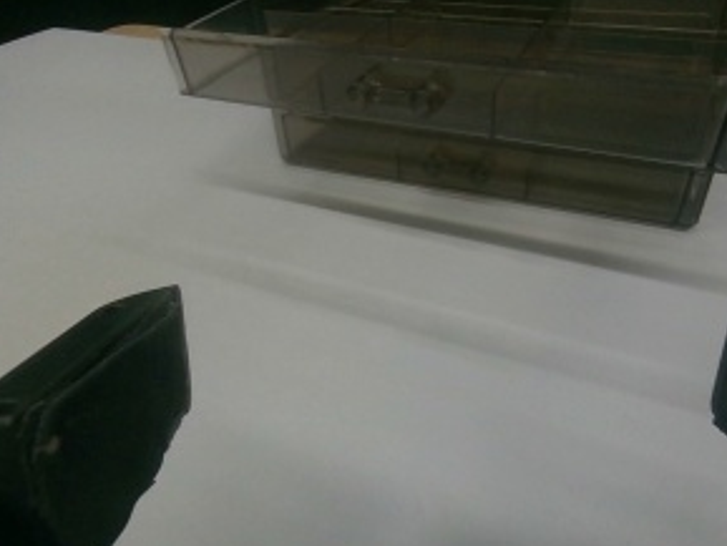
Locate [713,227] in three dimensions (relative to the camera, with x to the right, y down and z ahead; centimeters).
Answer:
(17.1, -2.2, 25.6)

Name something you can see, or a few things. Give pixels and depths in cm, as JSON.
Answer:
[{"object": "box", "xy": [466, 91], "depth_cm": 20.2}]

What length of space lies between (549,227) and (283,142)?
0.539 ft

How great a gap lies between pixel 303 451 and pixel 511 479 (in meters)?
0.069

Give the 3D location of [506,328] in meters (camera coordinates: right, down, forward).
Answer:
(0.059, 0.022, 0.219)

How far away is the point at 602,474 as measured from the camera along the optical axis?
0.167 metres

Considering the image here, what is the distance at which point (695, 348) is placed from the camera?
201mm

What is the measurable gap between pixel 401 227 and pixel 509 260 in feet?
0.193

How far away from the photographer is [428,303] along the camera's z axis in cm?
23.5

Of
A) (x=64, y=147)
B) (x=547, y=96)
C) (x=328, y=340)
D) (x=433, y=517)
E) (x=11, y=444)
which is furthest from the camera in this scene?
(x=64, y=147)

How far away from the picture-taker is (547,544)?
6.01 inches

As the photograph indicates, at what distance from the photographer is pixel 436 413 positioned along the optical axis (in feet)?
0.627

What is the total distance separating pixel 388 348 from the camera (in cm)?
21.7

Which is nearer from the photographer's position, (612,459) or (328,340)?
(612,459)

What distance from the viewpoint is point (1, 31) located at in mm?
831

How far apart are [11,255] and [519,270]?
10.22 inches

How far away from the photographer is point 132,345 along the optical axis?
7.2cm

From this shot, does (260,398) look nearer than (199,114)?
Yes
